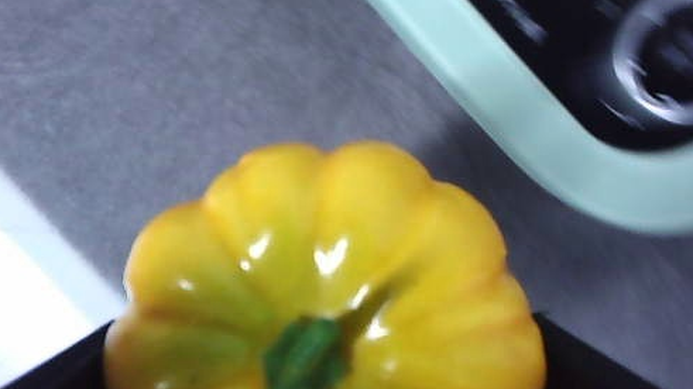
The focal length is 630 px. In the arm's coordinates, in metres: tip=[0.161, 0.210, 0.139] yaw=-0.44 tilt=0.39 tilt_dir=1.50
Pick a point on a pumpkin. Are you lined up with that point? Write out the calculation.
Pumpkin: pixel (328, 330)
Spot straight below the gripper: (328, 339)
Error right in the picture ≈ 0.004 m
Error up in the picture ≈ 0.010 m
Picture right, in the arm's axes = (cos(yaw), sin(yaw)) = (cos(-0.44), sin(-0.44)) = (0.905, -0.426)
Picture up, in the arm's axes = (-sin(yaw), cos(yaw)) = (0.426, 0.905)
Move = error right × picture right + error up × picture up = 0.004 × (0.905, -0.426) + 0.010 × (0.426, 0.905) = (0.008, 0.007) m
Target = tip + move = (0.161, 0.210) + (0.008, 0.007) = (0.169, 0.217) m
Length of the move = √(0.008² + 0.007²) = 0.011 m
Lined up (within 0.02 m)? 0.011 < 0.02, so yes
